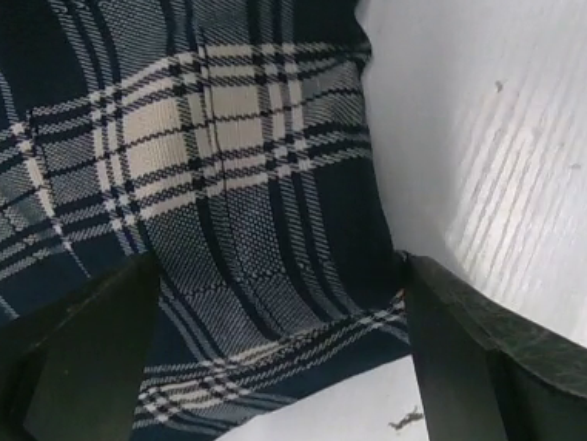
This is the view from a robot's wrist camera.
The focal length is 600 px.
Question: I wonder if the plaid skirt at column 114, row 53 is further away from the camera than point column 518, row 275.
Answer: No

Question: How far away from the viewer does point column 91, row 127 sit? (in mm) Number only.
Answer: 160

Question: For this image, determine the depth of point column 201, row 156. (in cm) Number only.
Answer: 15.7

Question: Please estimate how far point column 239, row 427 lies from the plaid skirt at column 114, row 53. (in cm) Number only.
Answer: 13.6

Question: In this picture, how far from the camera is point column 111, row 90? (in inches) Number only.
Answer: 6.1

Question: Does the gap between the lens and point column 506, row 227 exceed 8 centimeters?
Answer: Yes

